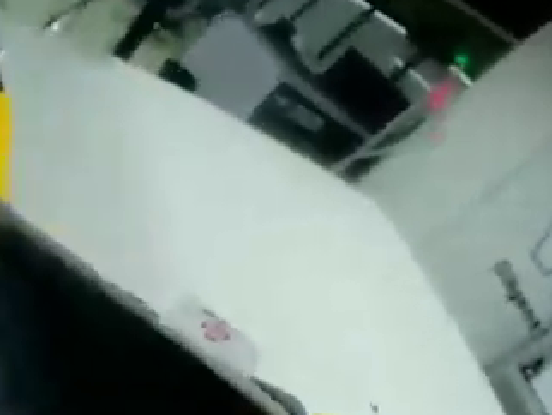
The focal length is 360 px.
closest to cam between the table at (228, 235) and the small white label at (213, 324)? The small white label
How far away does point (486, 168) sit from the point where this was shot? 213.5 centimetres
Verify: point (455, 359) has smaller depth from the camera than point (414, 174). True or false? True
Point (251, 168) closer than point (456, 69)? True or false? True
